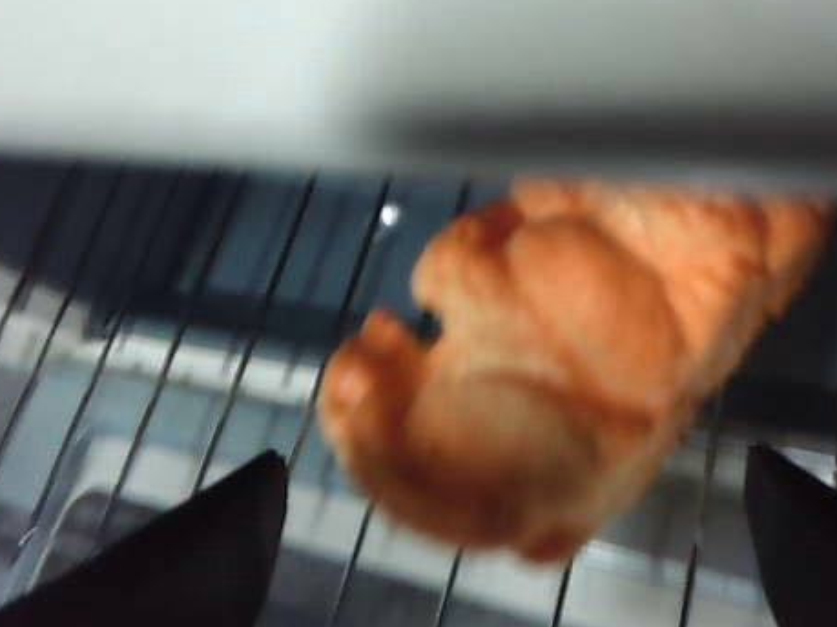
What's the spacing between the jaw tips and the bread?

18 mm.

